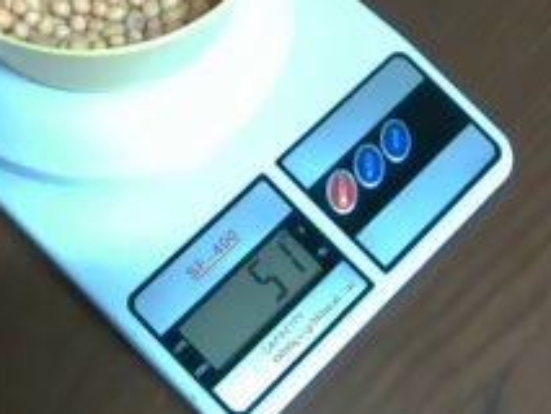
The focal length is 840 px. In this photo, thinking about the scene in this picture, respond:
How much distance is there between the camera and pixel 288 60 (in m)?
0.314

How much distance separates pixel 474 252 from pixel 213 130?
0.107 metres

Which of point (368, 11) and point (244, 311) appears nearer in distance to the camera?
point (244, 311)

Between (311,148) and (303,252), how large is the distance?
38 millimetres

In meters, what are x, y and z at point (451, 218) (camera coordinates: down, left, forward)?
(0.005, -0.062, 0.306)

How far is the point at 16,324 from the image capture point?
288mm

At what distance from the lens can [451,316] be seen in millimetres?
308

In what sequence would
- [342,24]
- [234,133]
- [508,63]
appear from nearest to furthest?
[234,133], [342,24], [508,63]

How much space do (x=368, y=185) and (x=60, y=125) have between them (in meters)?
0.109

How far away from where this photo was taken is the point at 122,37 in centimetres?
28.1

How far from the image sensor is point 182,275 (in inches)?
11.06

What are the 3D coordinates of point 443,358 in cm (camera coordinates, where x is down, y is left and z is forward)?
(5.4, -5.9, 30.1)

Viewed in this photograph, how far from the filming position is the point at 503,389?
0.300 metres

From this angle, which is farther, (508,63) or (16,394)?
(508,63)

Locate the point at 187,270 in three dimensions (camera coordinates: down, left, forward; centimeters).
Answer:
(2.2, 3.0, 28.2)

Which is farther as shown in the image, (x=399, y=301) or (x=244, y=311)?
(x=399, y=301)

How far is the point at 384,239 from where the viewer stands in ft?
0.981

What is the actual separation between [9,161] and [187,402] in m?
0.101

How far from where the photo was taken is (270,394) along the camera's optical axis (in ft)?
0.901

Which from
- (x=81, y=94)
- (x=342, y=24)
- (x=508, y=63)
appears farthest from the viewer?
(x=508, y=63)

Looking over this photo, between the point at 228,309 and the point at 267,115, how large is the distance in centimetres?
7.2

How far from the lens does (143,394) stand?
11.19 inches
